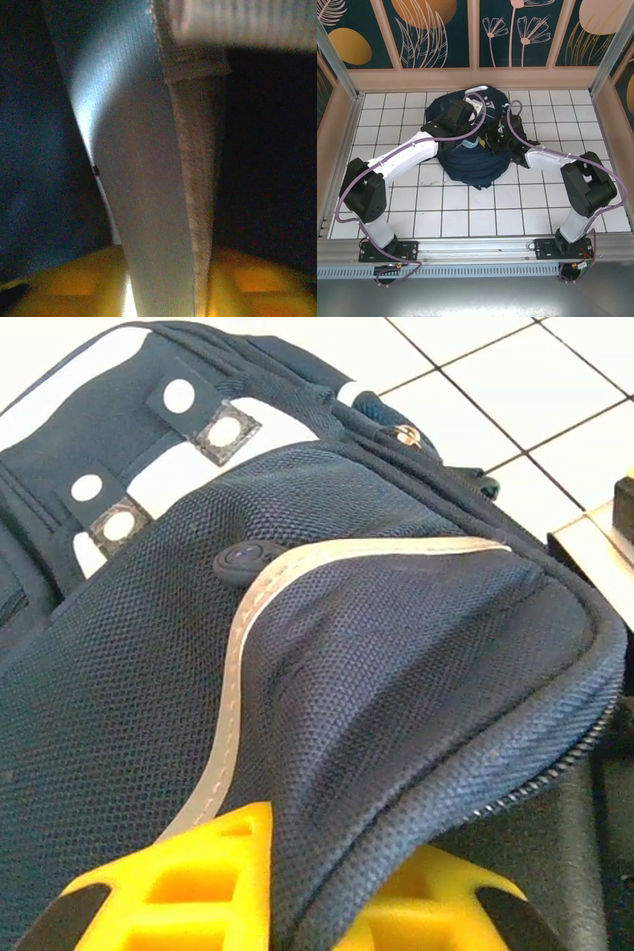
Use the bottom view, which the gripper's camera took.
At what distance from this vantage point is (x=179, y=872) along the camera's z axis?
69mm

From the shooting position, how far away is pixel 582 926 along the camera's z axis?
0.084 metres

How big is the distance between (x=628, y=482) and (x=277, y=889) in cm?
11.8

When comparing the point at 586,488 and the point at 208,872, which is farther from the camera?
the point at 586,488

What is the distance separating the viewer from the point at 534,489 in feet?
1.187

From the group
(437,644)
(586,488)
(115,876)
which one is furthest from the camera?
(586,488)

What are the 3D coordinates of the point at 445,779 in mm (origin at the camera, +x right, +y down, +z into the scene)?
(16, 18, 66)

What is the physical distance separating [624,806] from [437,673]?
0.141ft

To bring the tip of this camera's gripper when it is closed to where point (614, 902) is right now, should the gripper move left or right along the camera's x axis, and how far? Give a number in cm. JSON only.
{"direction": "right", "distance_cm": 5.2}

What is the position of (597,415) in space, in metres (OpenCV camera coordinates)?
(0.206, -0.160, 0.394)

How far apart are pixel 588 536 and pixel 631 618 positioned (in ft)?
0.078

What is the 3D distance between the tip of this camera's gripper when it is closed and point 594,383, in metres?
0.437

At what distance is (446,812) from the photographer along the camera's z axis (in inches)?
2.56

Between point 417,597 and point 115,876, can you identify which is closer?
point 115,876

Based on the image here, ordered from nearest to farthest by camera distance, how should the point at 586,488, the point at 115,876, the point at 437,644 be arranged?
the point at 115,876, the point at 437,644, the point at 586,488

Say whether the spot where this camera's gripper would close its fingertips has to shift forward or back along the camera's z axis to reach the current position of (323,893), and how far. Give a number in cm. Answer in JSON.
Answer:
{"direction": "back", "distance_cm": 3.3}

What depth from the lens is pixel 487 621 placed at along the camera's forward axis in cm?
8.8

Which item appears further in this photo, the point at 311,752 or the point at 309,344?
the point at 309,344

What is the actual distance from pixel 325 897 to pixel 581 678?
4.6 cm

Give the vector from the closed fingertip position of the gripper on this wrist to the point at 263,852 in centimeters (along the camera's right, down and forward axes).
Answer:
(-0.3, -0.5, -2.2)

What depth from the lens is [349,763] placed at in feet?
0.237

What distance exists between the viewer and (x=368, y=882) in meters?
0.061

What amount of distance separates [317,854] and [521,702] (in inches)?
1.36

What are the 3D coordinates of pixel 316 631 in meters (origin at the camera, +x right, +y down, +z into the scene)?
(0.000, -0.001, 0.093)

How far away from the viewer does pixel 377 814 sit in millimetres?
65

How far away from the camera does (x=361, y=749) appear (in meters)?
0.073

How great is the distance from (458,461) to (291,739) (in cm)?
33.8
